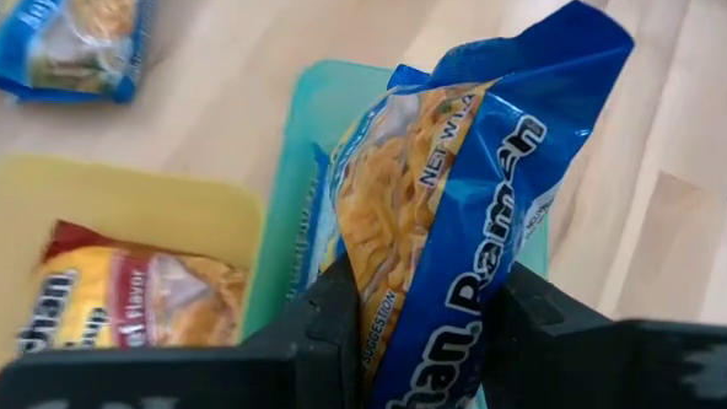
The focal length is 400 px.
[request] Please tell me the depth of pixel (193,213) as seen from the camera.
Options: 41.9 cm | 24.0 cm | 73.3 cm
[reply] 24.0 cm
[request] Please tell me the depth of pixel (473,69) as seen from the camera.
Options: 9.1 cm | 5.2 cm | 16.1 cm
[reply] 9.1 cm
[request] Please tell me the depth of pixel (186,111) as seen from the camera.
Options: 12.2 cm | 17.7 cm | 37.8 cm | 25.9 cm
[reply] 25.9 cm
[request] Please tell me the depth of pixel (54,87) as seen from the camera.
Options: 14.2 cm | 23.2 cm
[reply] 23.2 cm
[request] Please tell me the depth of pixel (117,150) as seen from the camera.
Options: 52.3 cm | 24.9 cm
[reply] 24.9 cm
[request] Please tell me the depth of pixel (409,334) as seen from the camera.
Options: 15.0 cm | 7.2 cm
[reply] 7.2 cm
